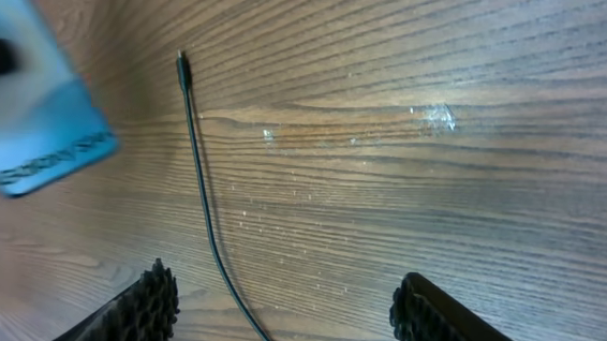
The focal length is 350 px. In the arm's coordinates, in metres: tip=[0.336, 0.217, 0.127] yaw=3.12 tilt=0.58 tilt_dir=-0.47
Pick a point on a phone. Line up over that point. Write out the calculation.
Phone: pixel (31, 127)
Going straight down, the gripper lands at: (408, 184)
Offset right in the image ≈ -0.207 m
Offset up in the image ≈ 0.032 m
Image right, in the arm's axes = (cos(yaw), sin(yaw)) = (cos(3.12), sin(3.12)) = (-1.000, 0.022)
Image up, in the arm's axes = (-sin(yaw), cos(yaw)) = (-0.022, -1.000)
Move = offset right × image right + offset up × image up = -0.207 × (-1.000, 0.022) + 0.032 × (-0.022, -1.000) = (0.206, -0.037) m
Target = tip + move = (0.336, 0.217) + (0.206, -0.037) = (0.542, 0.180) m
Distance to move = √(0.206² + (-0.037)²) = 0.209 m
Already lined up (within 0.02 m)? 0.209 ≥ 0.02, so no
